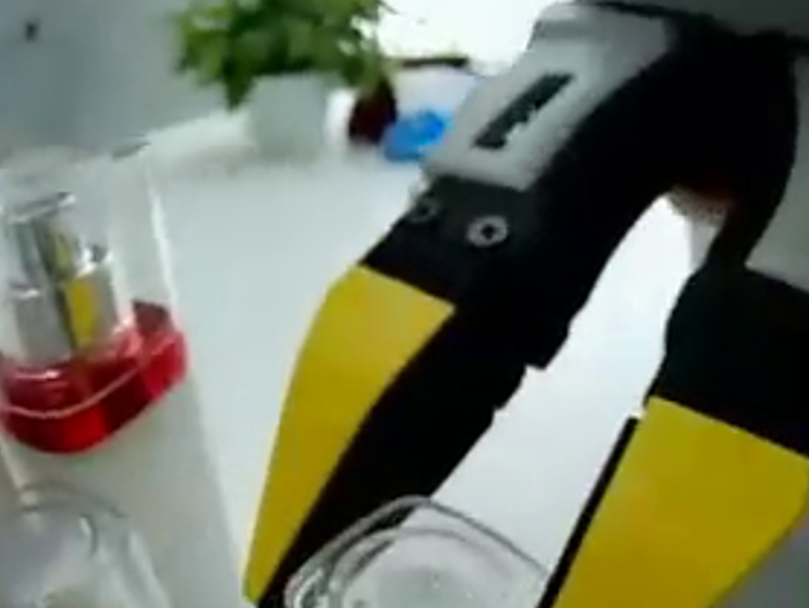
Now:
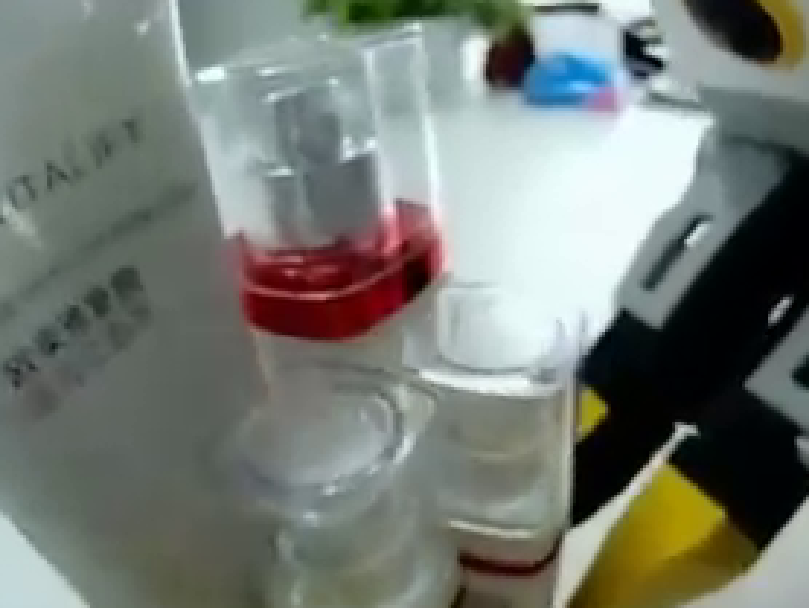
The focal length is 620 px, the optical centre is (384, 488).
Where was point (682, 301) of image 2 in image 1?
moved
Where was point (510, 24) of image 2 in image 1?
[376, 80]
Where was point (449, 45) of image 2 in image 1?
[314, 101]
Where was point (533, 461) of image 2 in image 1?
moved
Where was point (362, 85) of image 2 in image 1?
[96, 204]
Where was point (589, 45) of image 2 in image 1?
[451, 100]
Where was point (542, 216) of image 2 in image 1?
hidden
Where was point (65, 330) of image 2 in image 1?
out of view
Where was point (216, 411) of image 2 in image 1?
out of view
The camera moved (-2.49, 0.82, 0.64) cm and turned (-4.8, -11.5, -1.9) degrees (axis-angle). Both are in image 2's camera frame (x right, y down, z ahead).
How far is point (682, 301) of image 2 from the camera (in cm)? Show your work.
Same point in image 1: it moved, so can't triangulate
Depth by eye ≈ 12.9 cm
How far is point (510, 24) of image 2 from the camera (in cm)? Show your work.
Same point in image 1: (376, 80)
Lens distortion: too large to triangulate
Depth by eye ≈ 70.6 cm
